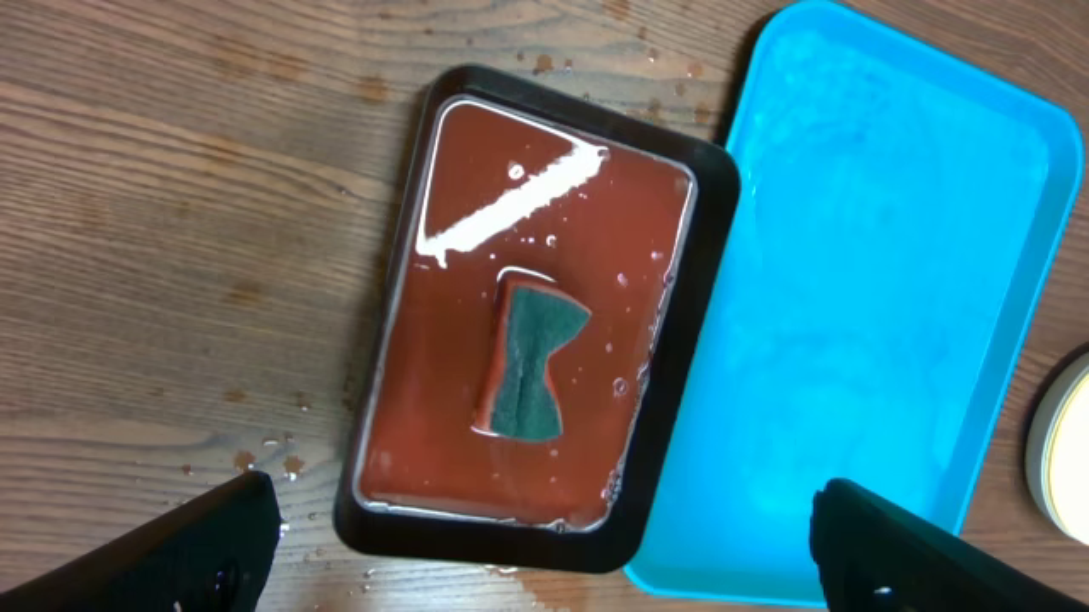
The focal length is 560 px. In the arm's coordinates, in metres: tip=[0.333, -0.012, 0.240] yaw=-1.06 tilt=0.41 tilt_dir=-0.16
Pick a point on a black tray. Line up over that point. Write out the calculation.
Black tray: pixel (392, 534)
Spot straight below the gripper: (437, 307)
Offset right in the image ≈ -0.030 m
Offset up in the image ≈ -0.137 m
Image right, in the arm's axes = (cos(yaw), sin(yaw)) = (cos(-1.06), sin(-1.06)) = (0.489, -0.872)
Image up, in the arm's axes = (-sin(yaw), cos(yaw)) = (0.872, 0.489)
Move = offset right × image right + offset up × image up = -0.030 × (0.489, -0.872) + (-0.137) × (0.872, 0.489) = (-0.134, -0.041) m
New position = tip + move = (0.333, -0.012) + (-0.134, -0.041) = (0.199, -0.053) m
Length of the move = √((-0.134)² + (-0.041)²) = 0.140 m
Lined up already (within 0.02 m)? 0.140 ≥ 0.02, so no
